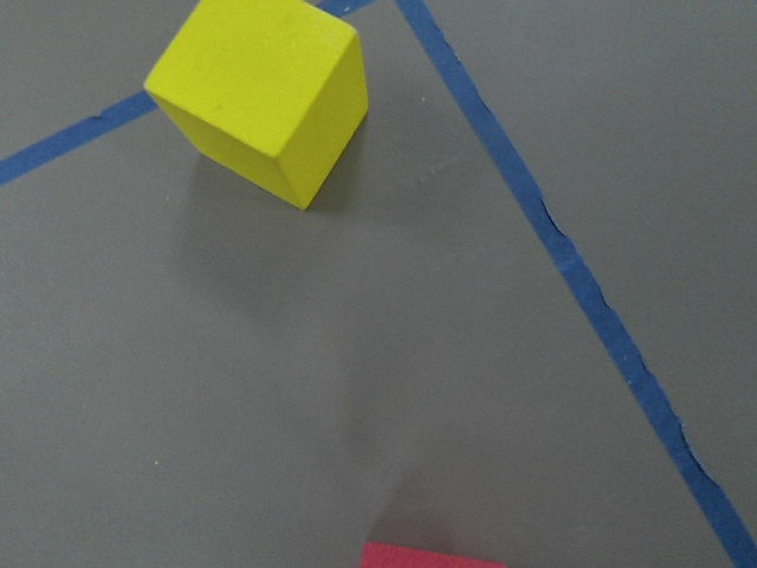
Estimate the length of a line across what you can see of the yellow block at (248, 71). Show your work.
True span ≈ 6.8 cm
Edge pixels: (180, 30), (352, 135)
Span in pixels = √((352 - 180)² + (135 - 30)²) = 202 px
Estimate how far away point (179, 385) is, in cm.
20.4
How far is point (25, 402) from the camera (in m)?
0.205
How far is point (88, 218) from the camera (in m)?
0.216
